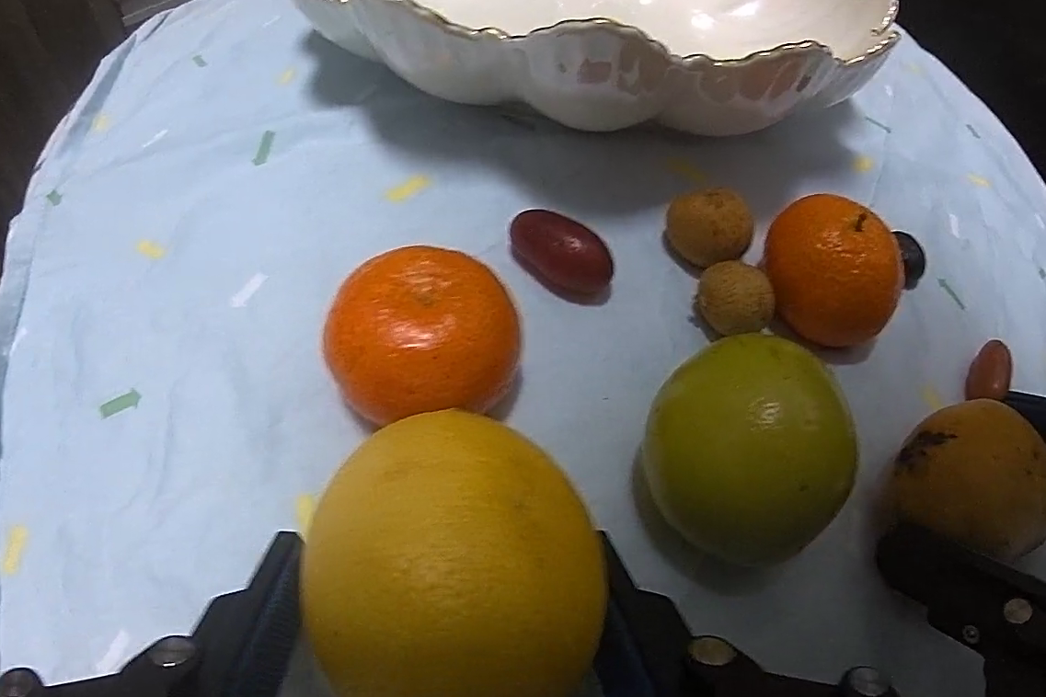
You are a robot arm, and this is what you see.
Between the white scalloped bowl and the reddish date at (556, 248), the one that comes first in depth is the reddish date.
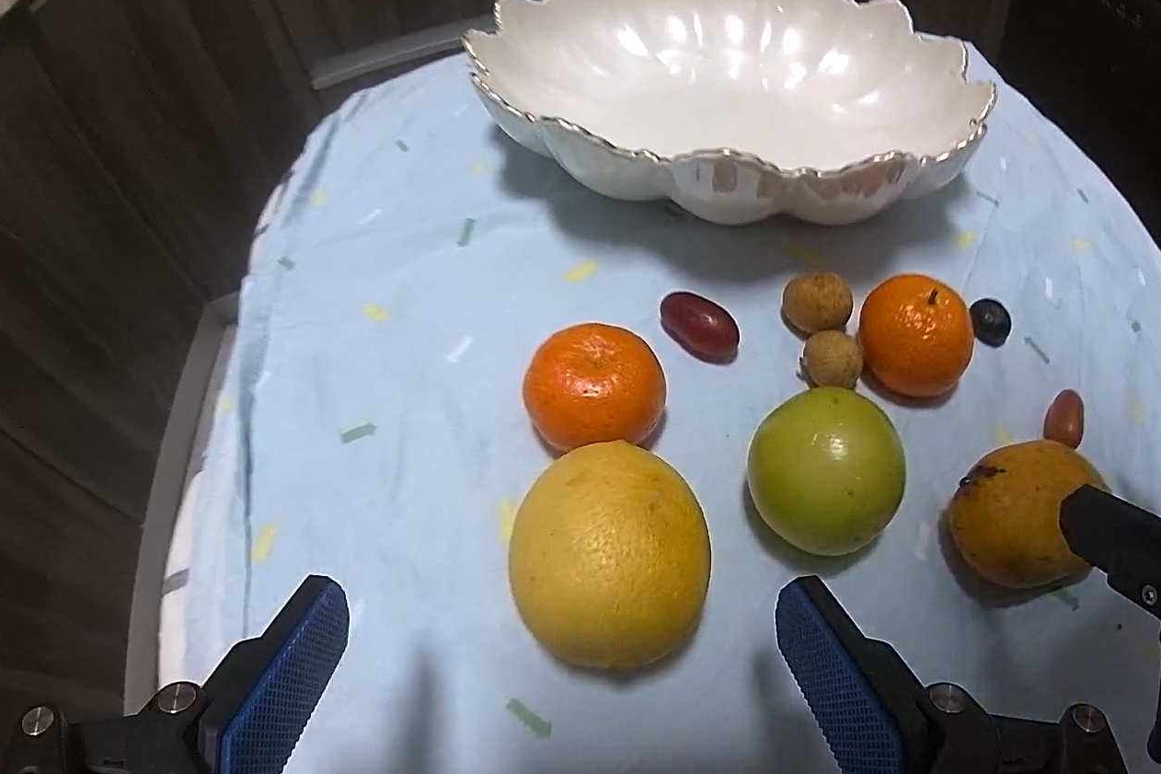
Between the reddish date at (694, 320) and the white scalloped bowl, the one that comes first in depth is the reddish date.
